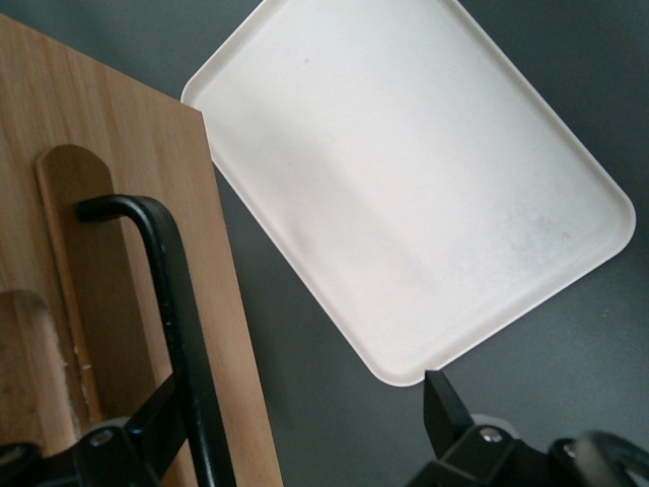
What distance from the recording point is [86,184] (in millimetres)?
147

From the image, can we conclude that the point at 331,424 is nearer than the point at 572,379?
No

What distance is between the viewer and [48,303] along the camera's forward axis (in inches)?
4.94

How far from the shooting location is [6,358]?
118mm

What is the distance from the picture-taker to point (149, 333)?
0.161m

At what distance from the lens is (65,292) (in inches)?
5.13

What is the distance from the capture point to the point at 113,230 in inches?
6.03

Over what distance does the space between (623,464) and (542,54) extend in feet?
1.134

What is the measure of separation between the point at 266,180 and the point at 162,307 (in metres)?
0.298

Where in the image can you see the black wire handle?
(166, 293)

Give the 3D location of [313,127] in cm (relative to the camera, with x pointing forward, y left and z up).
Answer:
(38.8, 1.5, 11.6)

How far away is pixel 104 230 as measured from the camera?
0.149m

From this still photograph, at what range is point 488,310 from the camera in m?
0.364

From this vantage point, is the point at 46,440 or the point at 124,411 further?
the point at 124,411

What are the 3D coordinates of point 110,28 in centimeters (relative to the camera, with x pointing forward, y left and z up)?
(43.5, 24.6, 24.2)

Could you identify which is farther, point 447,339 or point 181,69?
point 181,69

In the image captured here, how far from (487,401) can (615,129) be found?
10.49 inches

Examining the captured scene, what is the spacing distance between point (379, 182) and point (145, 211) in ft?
0.905
